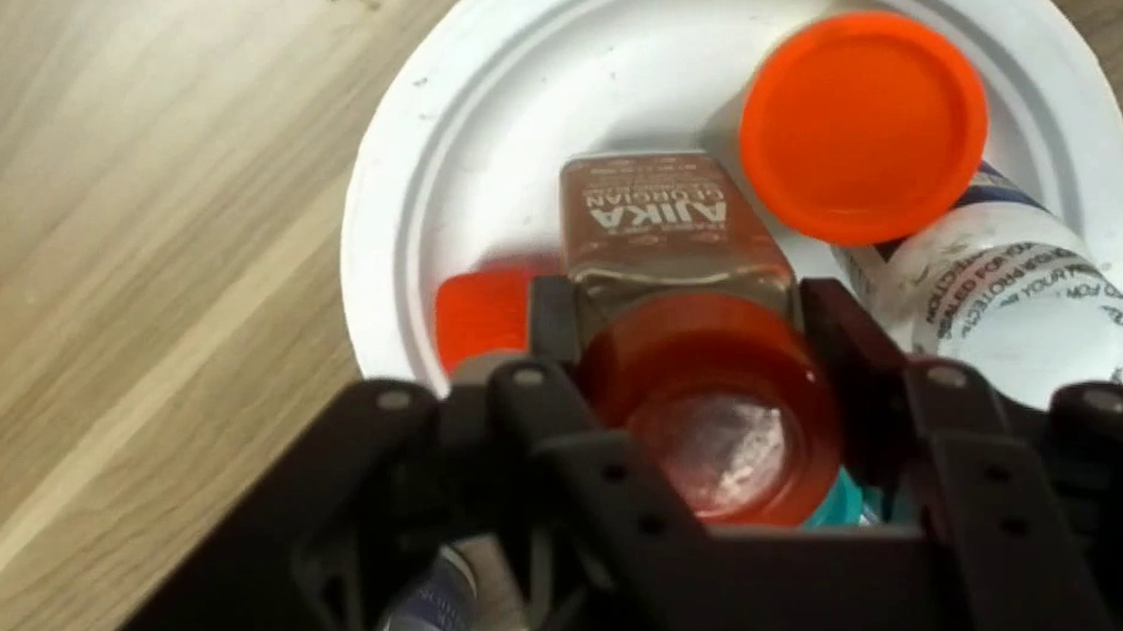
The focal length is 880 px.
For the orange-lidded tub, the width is 50 millimeters.
